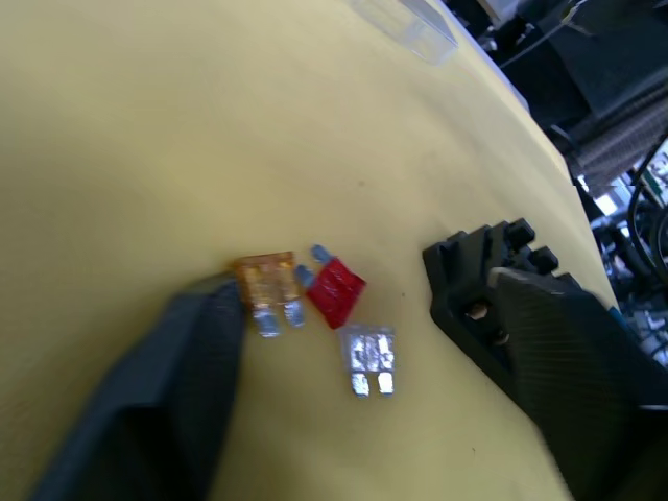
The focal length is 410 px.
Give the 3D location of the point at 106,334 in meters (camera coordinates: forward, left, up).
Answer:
(0.073, 0.041, -0.016)

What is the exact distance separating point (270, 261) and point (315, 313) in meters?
0.019

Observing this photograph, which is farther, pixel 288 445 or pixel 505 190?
pixel 505 190

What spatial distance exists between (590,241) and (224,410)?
40.9 centimetres

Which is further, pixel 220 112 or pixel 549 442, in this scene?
pixel 220 112

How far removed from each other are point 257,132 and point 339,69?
0.292 ft

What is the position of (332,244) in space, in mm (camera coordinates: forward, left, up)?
(129, 0, 0)

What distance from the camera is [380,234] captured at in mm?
151

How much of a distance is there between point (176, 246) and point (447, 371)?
0.096 m

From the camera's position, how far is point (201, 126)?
117mm

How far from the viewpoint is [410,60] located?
11.29 inches

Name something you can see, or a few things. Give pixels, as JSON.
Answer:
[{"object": "clear cover", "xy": [409, 23]}]

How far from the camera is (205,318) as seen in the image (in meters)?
0.082

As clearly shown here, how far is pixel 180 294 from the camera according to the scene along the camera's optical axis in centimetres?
8.3

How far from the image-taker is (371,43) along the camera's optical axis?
25.2cm

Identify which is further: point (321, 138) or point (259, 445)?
point (321, 138)

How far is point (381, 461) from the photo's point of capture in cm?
9.9

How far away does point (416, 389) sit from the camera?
0.121 m
